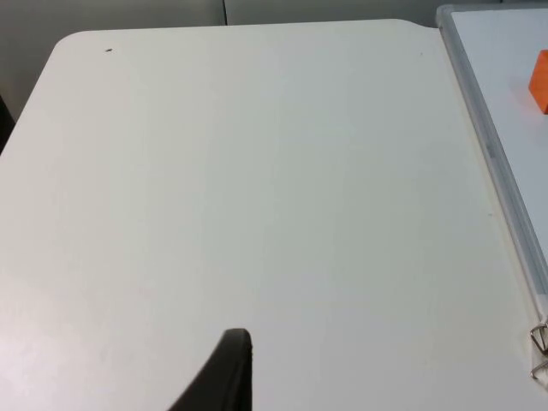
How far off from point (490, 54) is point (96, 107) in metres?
0.494

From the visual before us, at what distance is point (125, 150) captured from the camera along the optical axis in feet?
1.945

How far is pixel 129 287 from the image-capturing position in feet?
1.541

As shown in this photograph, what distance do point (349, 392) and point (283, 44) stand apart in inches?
19.32

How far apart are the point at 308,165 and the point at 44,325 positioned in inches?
11.66

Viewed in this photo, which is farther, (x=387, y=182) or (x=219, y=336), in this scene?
(x=387, y=182)

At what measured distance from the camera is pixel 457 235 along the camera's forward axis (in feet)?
1.608

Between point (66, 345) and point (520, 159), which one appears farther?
point (520, 159)

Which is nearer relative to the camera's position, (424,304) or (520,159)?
(424,304)

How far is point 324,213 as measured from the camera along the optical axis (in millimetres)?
516

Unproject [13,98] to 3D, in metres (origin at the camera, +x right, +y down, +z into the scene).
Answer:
(-0.459, -0.202, 0.923)

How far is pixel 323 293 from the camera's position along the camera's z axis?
45.6 centimetres

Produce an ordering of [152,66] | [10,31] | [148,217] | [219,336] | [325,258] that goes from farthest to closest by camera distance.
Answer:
[10,31] → [152,66] → [148,217] → [325,258] → [219,336]

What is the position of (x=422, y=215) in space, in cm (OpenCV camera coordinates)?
(14.0, 0.0, 50.8)

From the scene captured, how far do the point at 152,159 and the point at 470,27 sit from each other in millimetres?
457

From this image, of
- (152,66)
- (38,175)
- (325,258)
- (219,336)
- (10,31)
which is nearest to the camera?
(219,336)

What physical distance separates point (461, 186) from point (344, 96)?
0.188 meters

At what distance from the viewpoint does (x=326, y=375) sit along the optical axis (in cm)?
40.7

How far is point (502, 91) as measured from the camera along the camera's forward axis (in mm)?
616

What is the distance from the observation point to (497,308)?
43.9cm

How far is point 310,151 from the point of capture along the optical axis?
1.893 feet

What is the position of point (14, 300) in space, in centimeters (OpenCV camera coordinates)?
(-23.1, 7.5, 46.6)

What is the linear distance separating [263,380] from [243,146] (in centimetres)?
27.3
